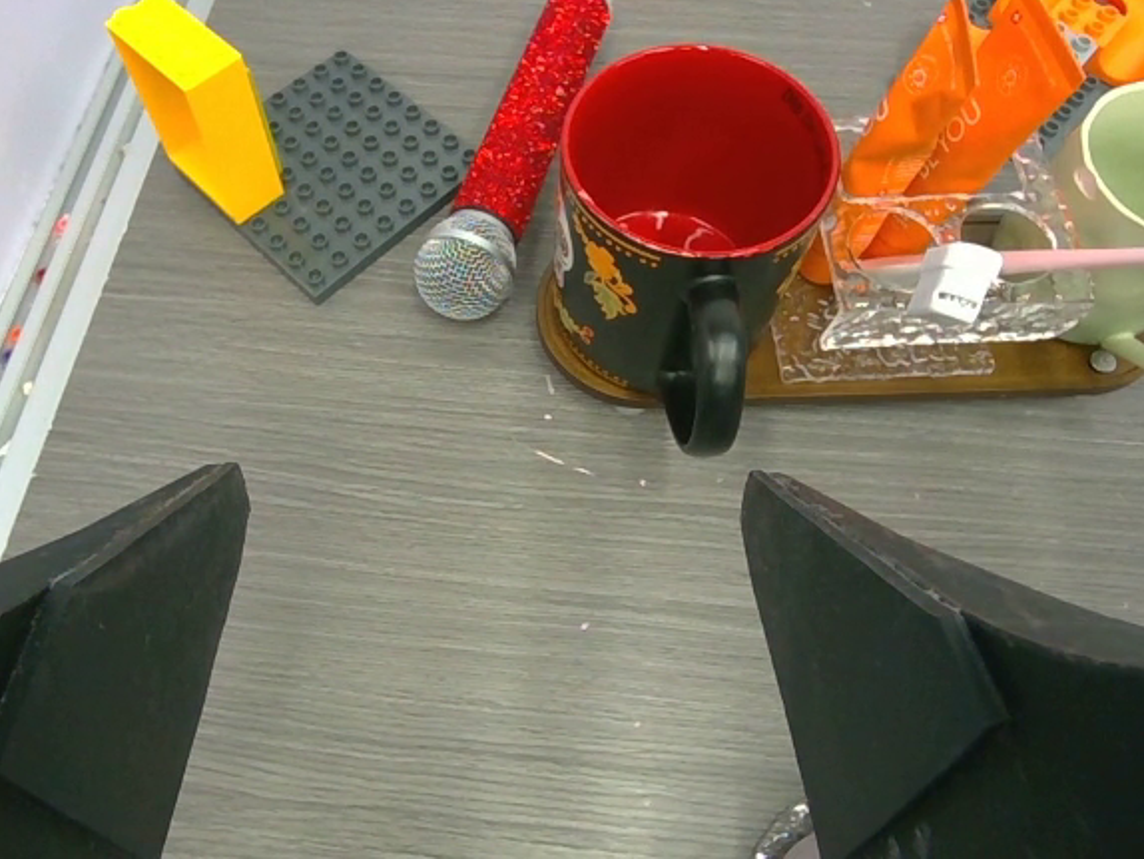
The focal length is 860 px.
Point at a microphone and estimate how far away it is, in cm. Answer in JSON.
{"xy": [467, 256], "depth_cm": 40.9}
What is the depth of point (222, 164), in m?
0.43
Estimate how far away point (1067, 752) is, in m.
0.06
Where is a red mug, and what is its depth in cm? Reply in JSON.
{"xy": [696, 140], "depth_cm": 38.0}
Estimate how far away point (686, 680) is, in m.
0.37
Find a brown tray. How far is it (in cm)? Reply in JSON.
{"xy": [1043, 369], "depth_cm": 40.2}
